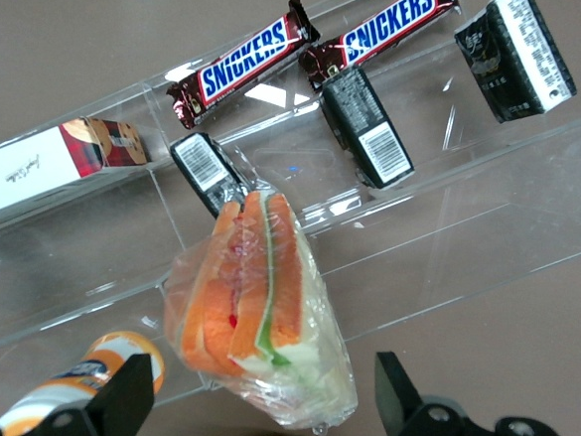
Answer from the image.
Input: The spot at pixel (494, 247) from the spot at pixel (248, 13), distance (mm)? Roughly is fine. Don't use digits.
Output: three hundred twenty-one millimetres
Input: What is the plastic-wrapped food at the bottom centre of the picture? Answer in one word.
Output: Sandwich
Input: how far is it the spot at pixel (497, 146) to the spot at pixel (48, 190)
[mm] Roughly is fine. Don't use digits.
Output: three hundred eighty-six millimetres
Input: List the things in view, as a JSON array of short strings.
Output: ["two Snickers bars", "three black packages with white barcode labels", "white and red box with cookies pictured on it", "wrapped sandwich", "orange and white bottle", "clear plastic tray", "black gripper fingers"]
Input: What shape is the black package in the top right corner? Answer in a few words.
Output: A rectangular box
Input: How far back from the lens is the spot at pixel (48, 190) (mm)? Roughly is fine. Don't use digits.
Output: two hundred seventy-five millimetres
Input: Checking: how far is the spot at pixel (530, 382) from the sandwich @ (252, 305) (mm)? Roughly is fine. Don't use digits.
Output: three hundred eighty-seven millimetres
